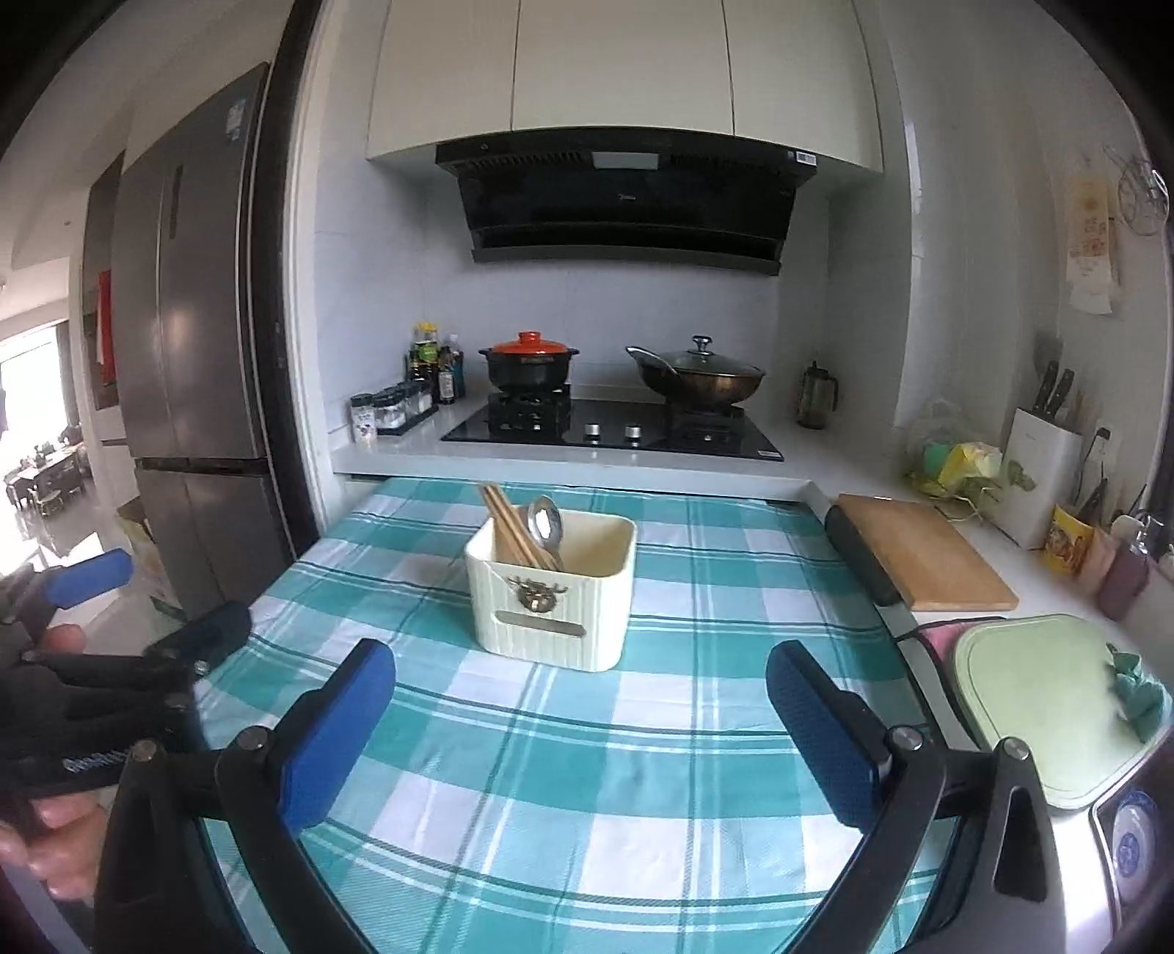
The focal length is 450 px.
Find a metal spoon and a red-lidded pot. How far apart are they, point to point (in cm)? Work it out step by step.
Metal spoon: at (544, 521), depth: about 51.7 cm
Red-lidded pot: at (532, 362), depth: about 102.2 cm
Gap across the image: about 36.3 cm
Depth gap = 102.2 - 51.7 = 50.5 cm
Total distance = sqrt(gap across the image^2 + depth gap^2) = sqrt(36.3^2 + 50.5^2) = 62.2 cm
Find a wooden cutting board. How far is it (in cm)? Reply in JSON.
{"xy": [935, 571], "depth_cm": 47.0}
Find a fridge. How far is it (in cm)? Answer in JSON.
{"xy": [210, 475], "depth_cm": 92.6}
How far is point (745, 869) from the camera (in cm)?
24.8
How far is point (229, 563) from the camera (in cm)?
104.8
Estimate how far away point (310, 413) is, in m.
0.823
